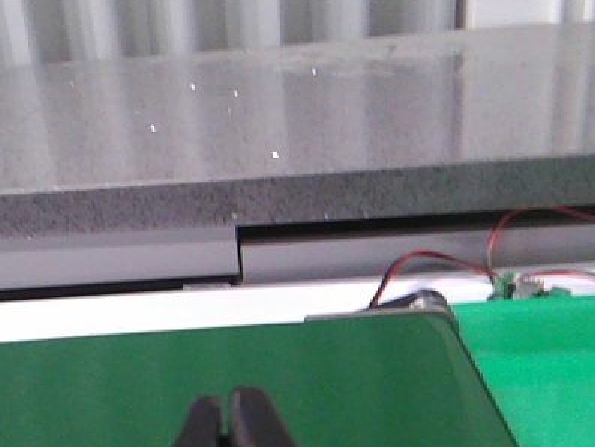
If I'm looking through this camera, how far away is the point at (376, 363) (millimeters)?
It's 358mm away.
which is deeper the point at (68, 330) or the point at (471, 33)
The more distant is the point at (471, 33).
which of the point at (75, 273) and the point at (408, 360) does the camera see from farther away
That would be the point at (75, 273).
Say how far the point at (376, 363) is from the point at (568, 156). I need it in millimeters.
Around 273mm, point to point.
